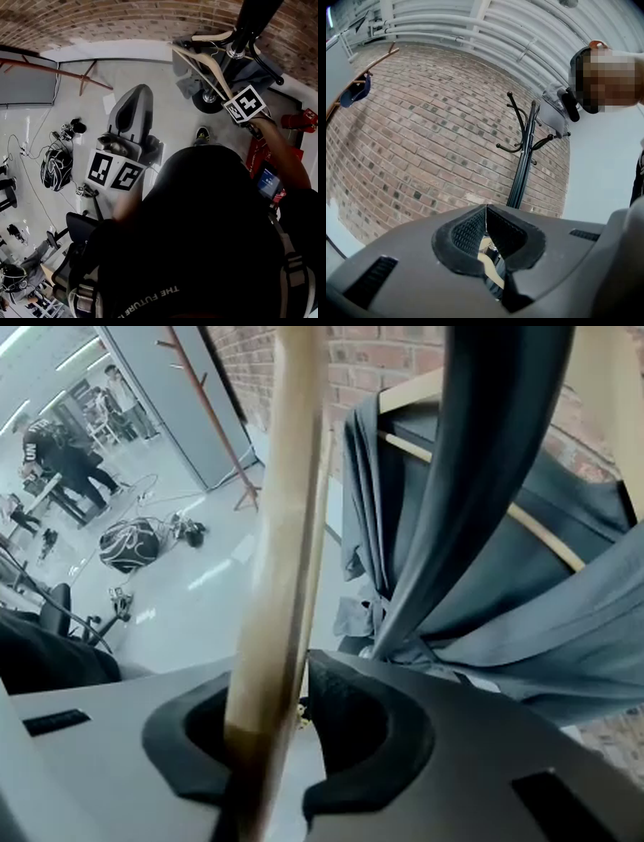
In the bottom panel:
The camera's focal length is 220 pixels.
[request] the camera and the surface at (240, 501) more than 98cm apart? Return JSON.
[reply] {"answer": true}
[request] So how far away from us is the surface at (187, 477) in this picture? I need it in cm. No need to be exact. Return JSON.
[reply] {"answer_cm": 174}
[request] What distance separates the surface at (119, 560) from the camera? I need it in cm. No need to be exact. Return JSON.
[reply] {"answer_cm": 113}
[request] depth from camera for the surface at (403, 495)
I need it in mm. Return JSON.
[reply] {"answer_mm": 286}
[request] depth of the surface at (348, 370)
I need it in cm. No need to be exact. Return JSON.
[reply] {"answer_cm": 38}
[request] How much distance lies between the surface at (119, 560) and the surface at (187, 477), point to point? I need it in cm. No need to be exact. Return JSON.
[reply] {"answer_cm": 111}
